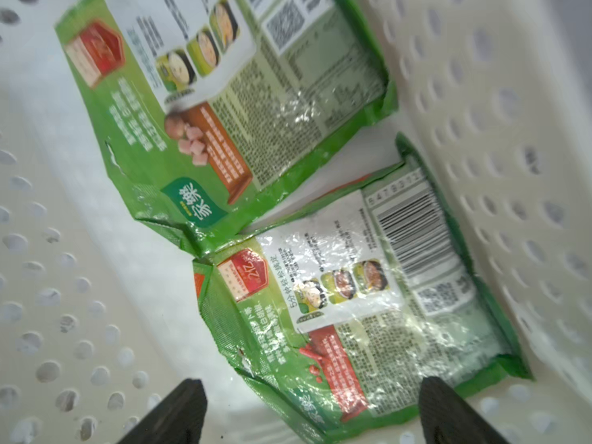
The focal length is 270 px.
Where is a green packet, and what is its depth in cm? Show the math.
Pixel: (228, 90)
Edges: (100, 146), (365, 26)
Apparent size = sqrt((365 - 100)^2 + (146 - 26)^2) = 291 px
Actual size: about 14.7 cm
Depth = focal length * actual size / apparent size = 270 * 14.7 / 291 = 13.6 cm
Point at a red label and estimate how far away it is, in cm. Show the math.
Pixel: (325, 350)
Edges: (313, 330), (354, 416)
Apparent size = sqrt((354 - 313)^2 + (416 - 330)^2) = 95 px
Actual size: about 5.0 cm
Depth = focal length * actual size / apparent size = 270 * 5.0 / 95 = 14.2 cm
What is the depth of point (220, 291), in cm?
15.6
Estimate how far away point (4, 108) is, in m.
0.161
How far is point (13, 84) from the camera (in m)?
0.158
